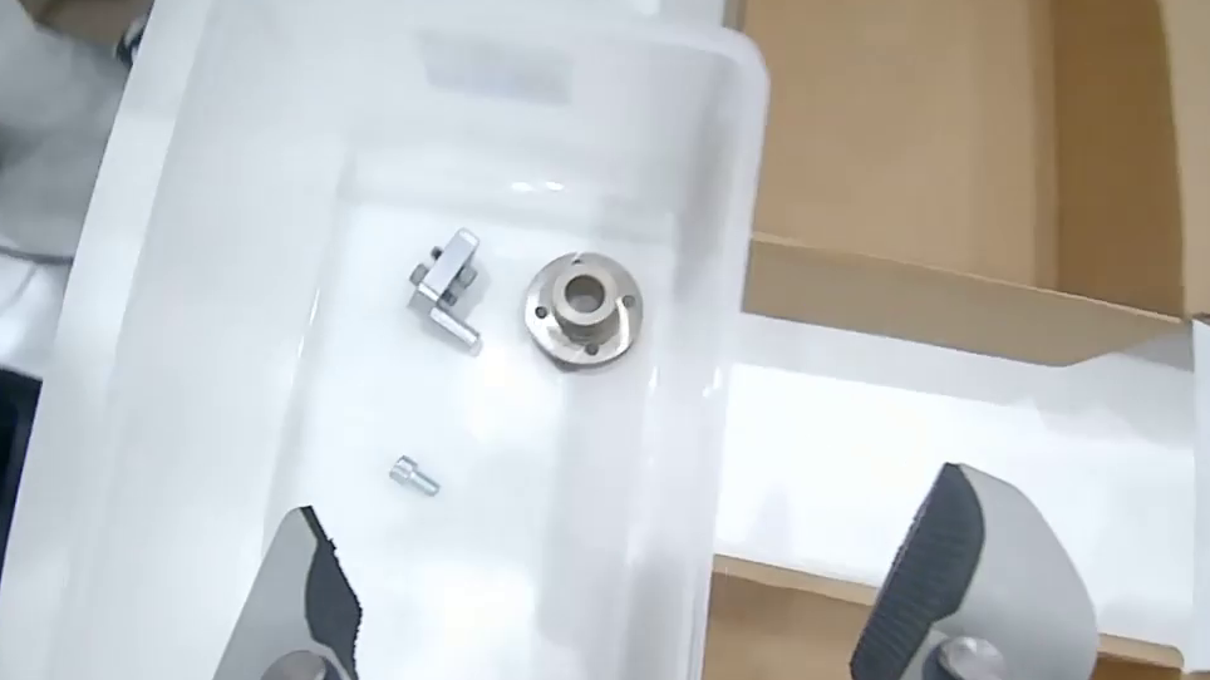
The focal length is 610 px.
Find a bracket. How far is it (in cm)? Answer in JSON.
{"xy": [447, 285], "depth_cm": 28.5}
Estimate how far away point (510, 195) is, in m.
0.297
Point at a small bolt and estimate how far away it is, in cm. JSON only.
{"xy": [414, 476], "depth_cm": 27.0}
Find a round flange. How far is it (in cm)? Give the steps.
Pixel: (583, 313)
Endpoints: (523, 318), (642, 303)
Apparent size = sqrt((642 - 523)**2 + (318 - 303)**2) = 120 px
Real size ~ 5.7 cm
Distance = focal length * real size / apparent size = 610 * 5.7 / 120 = 29.0 cm
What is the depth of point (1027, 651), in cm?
7.8
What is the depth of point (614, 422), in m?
0.287
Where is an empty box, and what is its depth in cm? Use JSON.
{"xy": [891, 38], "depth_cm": 33.8}
